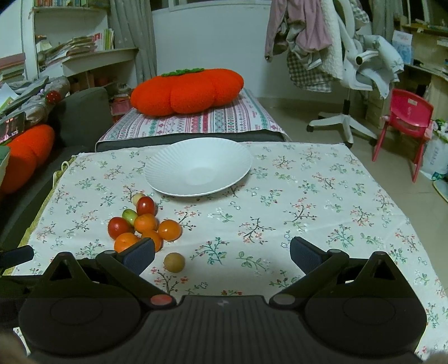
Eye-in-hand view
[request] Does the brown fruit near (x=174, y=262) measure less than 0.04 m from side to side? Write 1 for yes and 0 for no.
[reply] 1
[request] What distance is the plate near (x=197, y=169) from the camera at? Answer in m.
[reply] Around 0.444 m
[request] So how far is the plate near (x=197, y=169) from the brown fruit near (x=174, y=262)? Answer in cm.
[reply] Around 23.2 cm
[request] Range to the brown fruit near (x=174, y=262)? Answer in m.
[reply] Around 0.256 m
